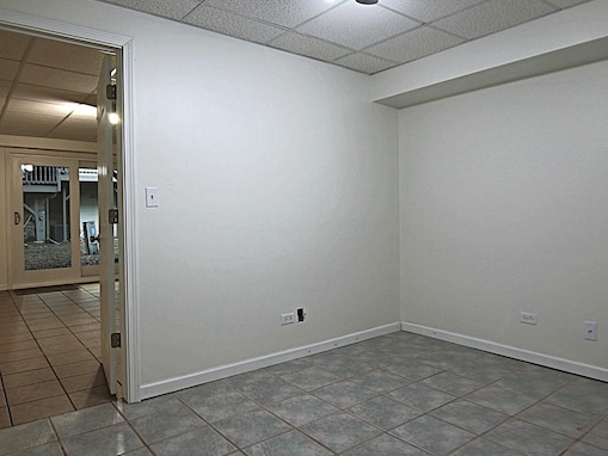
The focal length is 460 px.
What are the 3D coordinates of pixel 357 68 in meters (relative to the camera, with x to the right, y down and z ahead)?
(0.47, -1.38, 3.96)

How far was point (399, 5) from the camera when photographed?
8.94 ft

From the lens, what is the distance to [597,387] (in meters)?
2.96

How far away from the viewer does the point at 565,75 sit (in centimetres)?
322

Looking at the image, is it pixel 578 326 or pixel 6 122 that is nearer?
pixel 578 326

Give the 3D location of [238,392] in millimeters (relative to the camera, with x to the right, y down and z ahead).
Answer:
(-426, 1067, 2978)

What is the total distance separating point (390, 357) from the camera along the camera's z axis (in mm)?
3641

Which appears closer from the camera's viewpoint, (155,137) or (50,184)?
(155,137)

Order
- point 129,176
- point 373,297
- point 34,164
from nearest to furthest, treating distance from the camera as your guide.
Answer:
point 129,176 < point 373,297 < point 34,164

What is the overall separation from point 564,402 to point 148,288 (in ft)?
8.65

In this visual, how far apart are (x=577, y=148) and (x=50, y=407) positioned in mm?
3839

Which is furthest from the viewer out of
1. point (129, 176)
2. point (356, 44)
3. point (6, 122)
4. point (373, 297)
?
point (6, 122)

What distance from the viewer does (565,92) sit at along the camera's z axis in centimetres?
322

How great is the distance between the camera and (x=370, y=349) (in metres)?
3.87

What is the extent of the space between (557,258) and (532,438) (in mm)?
1473

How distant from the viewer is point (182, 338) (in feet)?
9.99

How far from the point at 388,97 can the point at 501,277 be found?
1.80m

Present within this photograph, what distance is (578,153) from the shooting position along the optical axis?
10.4ft

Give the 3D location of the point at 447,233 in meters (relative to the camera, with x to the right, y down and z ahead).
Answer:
(1.27, 0.05, 4.04)

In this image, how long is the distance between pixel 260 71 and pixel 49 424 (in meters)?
2.64

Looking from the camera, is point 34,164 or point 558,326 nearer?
point 558,326

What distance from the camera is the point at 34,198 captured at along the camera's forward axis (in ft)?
25.7

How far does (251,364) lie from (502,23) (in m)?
2.92
